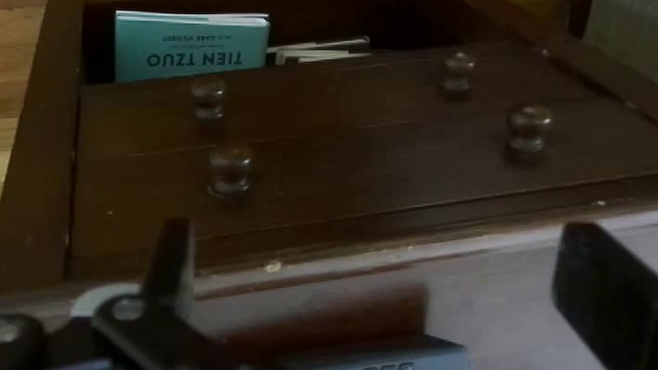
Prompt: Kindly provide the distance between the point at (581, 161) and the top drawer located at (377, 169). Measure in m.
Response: 0.122 m

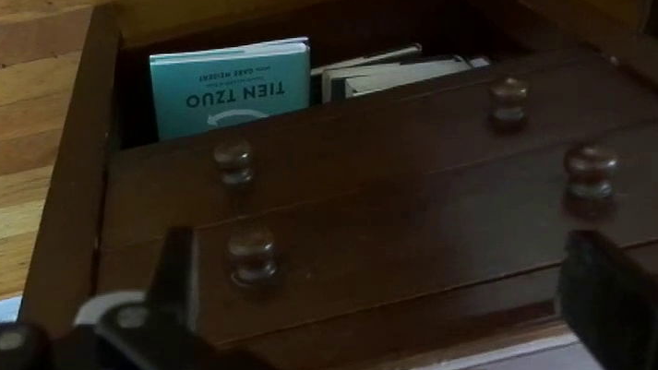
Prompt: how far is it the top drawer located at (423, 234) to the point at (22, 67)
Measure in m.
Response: 0.684 m

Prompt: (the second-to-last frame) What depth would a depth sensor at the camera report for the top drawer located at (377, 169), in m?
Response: 0.416 m

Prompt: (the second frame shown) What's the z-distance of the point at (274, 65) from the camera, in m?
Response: 0.680 m

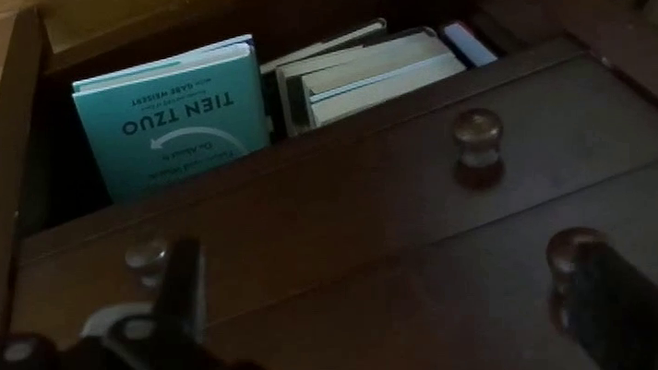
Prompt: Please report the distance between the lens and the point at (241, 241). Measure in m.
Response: 0.379 m

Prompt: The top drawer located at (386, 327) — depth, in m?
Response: 0.317 m

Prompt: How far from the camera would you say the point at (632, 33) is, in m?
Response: 0.423 m

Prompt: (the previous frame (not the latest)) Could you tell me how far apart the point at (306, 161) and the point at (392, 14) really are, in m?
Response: 0.347 m

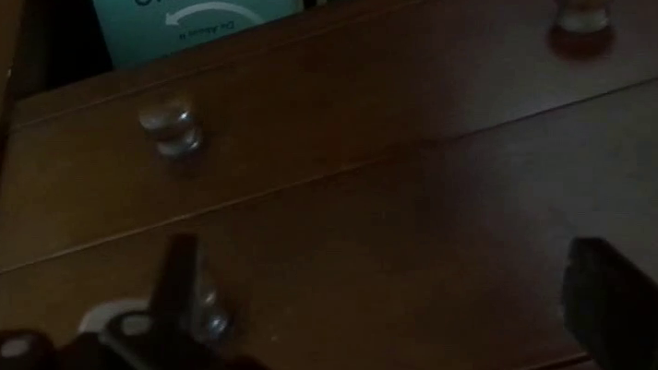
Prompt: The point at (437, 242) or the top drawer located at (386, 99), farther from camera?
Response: the top drawer located at (386, 99)

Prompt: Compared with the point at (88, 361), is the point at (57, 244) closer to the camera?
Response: no

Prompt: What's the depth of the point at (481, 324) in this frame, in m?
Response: 0.223 m

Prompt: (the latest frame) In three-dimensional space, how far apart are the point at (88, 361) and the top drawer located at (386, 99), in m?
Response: 0.216 m

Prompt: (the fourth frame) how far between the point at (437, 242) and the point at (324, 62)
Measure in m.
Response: 0.123 m

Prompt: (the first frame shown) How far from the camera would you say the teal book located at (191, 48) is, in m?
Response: 0.702 m

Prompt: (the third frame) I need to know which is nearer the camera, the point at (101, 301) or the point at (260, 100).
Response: the point at (101, 301)

